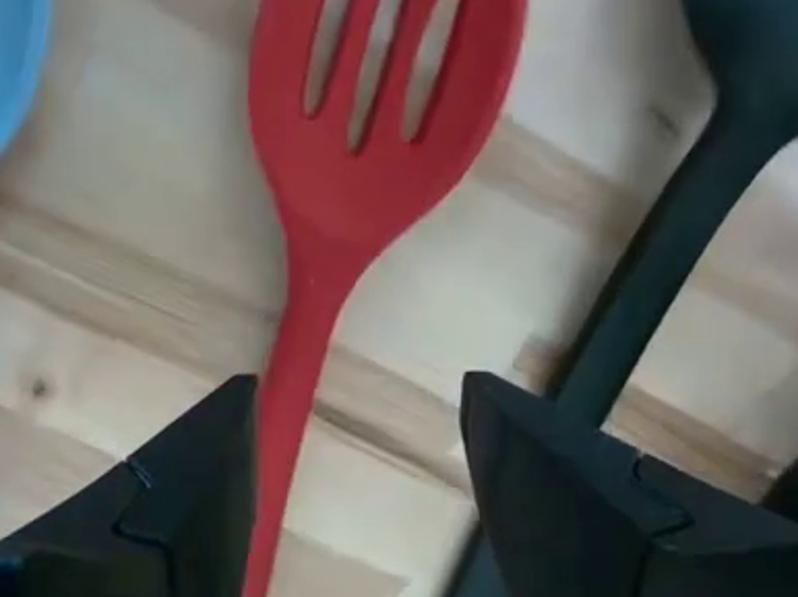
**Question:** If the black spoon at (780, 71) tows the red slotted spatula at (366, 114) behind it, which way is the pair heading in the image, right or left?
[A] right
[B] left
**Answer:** A

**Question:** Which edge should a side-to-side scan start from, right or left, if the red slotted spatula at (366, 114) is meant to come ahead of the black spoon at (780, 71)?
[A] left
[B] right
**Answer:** A

